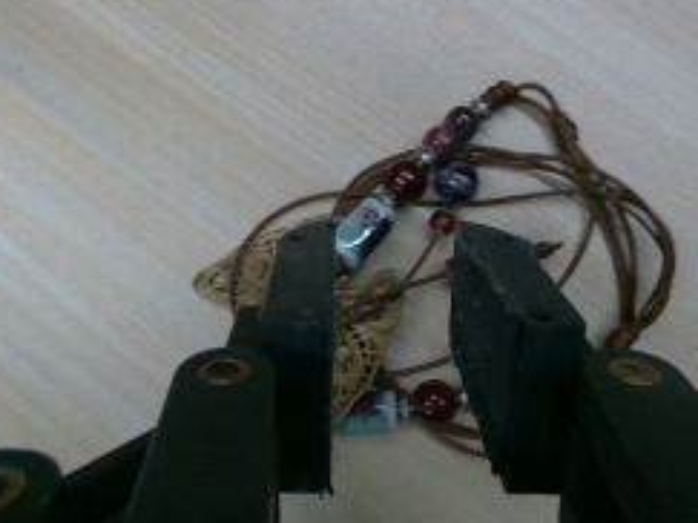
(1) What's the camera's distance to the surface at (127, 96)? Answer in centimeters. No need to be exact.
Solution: Around 15 centimeters.
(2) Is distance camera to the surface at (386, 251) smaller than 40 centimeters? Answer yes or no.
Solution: Yes
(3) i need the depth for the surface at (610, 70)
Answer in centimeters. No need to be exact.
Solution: Estimated at 15 centimeters.
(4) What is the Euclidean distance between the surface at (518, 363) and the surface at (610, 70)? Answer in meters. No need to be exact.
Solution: Around 0.10 meters.
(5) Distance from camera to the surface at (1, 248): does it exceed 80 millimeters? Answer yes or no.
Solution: Yes
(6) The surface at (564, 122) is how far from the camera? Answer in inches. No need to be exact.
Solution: The depth is 6 inches.
